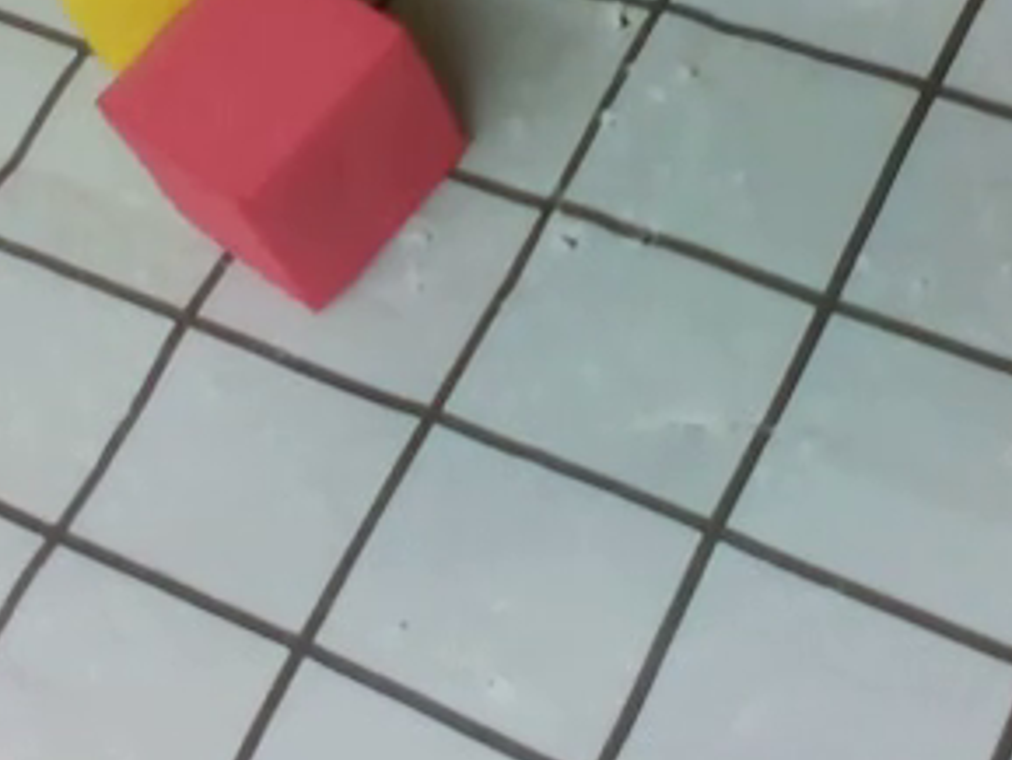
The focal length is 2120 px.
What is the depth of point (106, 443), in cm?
32.6
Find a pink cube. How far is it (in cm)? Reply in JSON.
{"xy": [285, 113], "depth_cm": 30.3}
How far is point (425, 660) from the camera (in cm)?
29.7
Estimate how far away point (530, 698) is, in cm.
29.1
